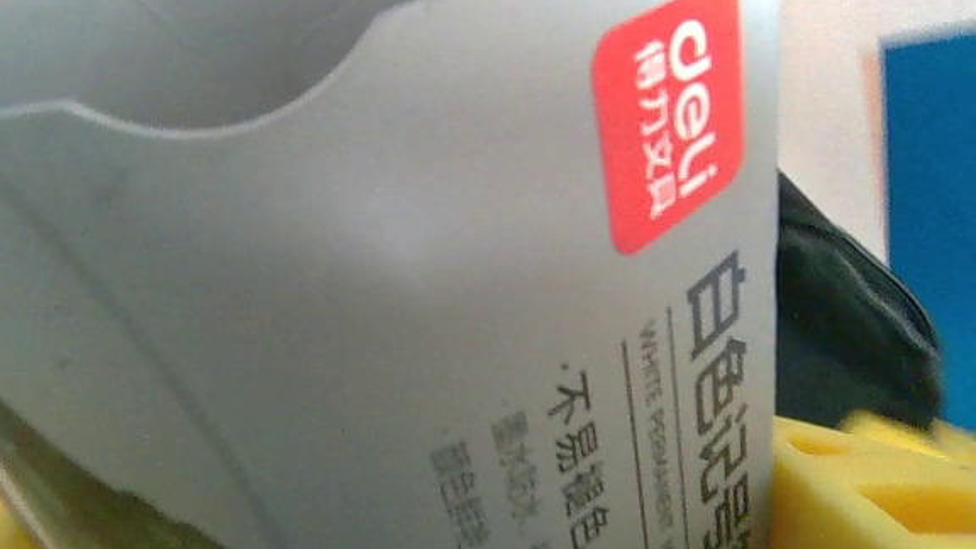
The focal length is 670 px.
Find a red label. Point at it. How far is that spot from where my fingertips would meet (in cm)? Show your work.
Where the fingertips would meet: at (445, 445), depth ≈ 9.4 cm
Red label: at (668, 66), depth ≈ 5.7 cm
Ahead = object depth - fingertip depth = 5.7 - 9.4 = -3.7 cm
Right of the fingertips ≈ 1.8 cm
Down from the fingertips ≈ -4.6 cm
Total distance = √(ahead² + right² + down²) = √((-3.7)² + 1.8² + (-4.6)²) = 6.2 cm
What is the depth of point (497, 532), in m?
0.063
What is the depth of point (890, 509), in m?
0.070
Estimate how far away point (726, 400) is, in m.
0.070
